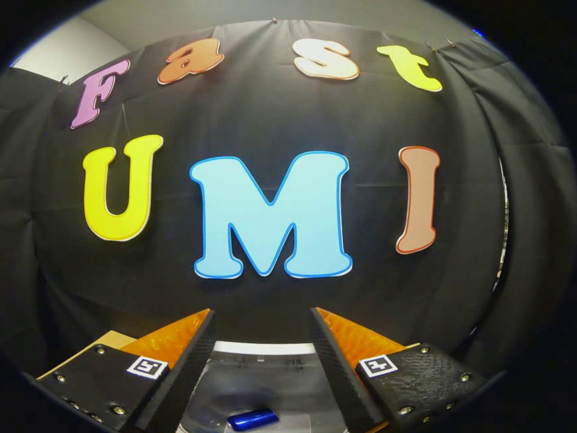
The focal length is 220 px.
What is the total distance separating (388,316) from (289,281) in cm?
33.4

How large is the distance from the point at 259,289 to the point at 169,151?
41.4 cm

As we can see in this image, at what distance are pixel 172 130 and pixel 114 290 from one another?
54.4cm

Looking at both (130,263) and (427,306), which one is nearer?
(130,263)

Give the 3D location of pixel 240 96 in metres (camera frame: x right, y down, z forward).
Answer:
(-0.102, -0.320, 0.414)

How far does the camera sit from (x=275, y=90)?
1.365ft

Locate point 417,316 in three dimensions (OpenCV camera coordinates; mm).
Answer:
(420, 343, 503)

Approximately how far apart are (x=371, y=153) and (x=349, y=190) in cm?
11.1

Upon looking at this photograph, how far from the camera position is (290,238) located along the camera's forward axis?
420 millimetres

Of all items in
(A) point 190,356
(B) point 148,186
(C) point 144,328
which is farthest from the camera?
(C) point 144,328

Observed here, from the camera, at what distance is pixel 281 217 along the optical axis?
0.415 metres

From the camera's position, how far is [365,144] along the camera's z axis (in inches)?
16.68

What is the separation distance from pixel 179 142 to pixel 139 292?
1.510 ft

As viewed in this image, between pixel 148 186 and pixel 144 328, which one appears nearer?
pixel 148 186

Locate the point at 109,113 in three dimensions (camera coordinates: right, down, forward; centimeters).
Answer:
(-53.2, -37.5, 39.5)

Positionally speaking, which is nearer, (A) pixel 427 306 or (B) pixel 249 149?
(B) pixel 249 149

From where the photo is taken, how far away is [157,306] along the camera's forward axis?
1.454 feet

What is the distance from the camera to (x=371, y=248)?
0.449 metres

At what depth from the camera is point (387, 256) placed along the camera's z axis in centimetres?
45.9

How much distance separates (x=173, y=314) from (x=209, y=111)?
0.592 meters

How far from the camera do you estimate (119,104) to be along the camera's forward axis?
39.8 cm

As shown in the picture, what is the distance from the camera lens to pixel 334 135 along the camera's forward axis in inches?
16.59

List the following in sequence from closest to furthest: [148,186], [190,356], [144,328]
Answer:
[190,356], [148,186], [144,328]
